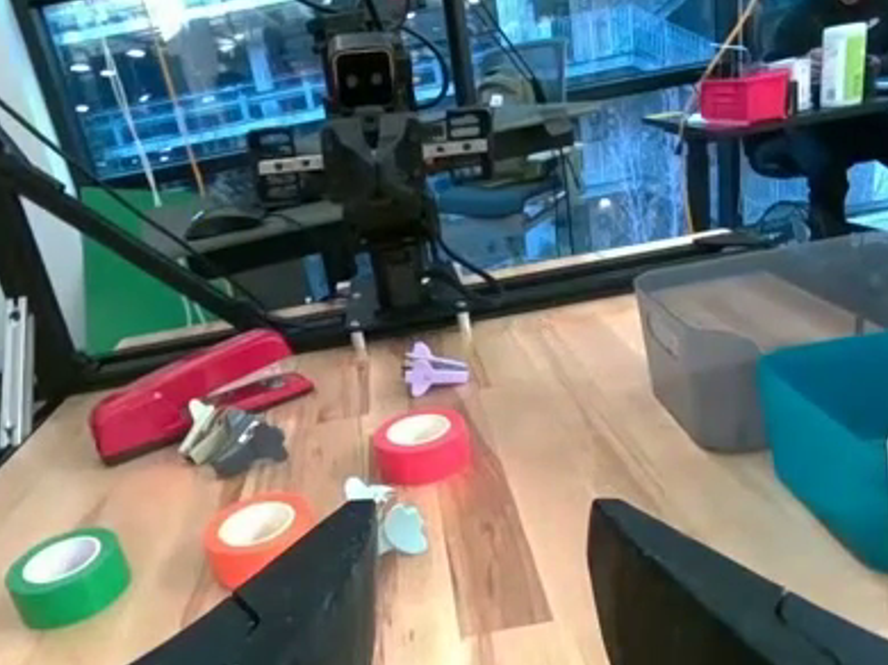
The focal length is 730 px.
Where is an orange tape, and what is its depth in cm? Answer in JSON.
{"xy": [265, 522], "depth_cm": 42.4}
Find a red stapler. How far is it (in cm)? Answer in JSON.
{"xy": [231, 376], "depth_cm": 63.6}
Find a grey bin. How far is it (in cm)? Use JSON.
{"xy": [745, 306], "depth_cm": 53.8}
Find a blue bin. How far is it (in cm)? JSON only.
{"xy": [852, 388], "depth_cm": 41.2}
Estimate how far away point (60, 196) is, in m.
0.692
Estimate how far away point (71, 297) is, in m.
3.340
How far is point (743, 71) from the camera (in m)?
2.333
